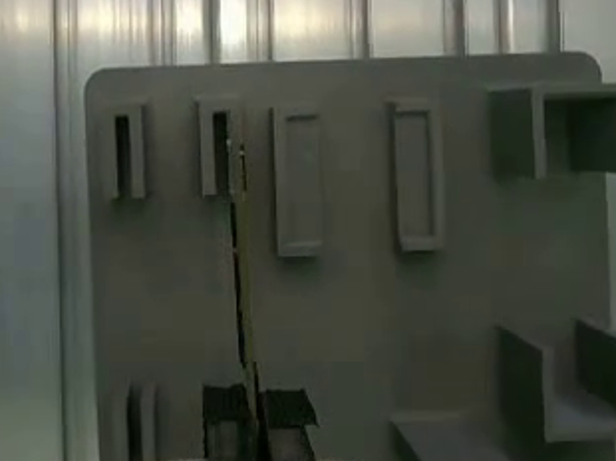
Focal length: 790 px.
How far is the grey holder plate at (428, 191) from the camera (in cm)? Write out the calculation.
Actual size ≈ 20.4 cm
Edges: (94, 301), (606, 285)
Size in the image = √((606 - 94)² + (301 - 285)²) = 512 px
Depth = focal length · actual size / size in the image = 790 · 20.4 / 512 = 31.5 cm
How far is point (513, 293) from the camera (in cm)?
31.2
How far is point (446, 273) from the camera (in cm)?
31.1
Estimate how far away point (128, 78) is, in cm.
31.1
